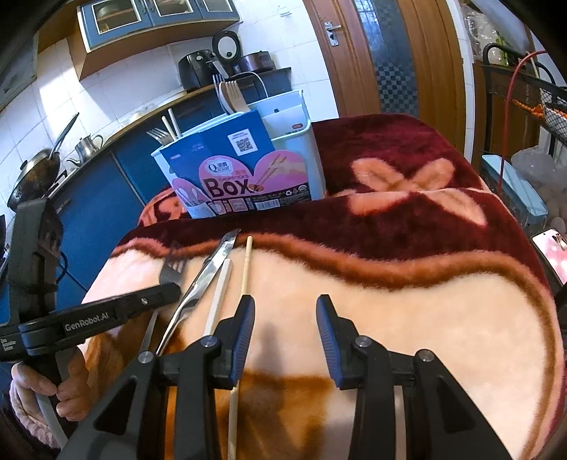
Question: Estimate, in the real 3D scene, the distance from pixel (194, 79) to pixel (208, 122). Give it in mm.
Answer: approximately 1058 mm

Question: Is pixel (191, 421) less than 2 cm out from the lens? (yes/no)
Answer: no

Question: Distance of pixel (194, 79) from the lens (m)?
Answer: approximately 0.855 m

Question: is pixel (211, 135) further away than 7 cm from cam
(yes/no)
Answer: yes

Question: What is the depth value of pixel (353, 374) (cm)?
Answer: approximately 6.5 cm

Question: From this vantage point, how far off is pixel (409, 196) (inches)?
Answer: approximately 7.1 in

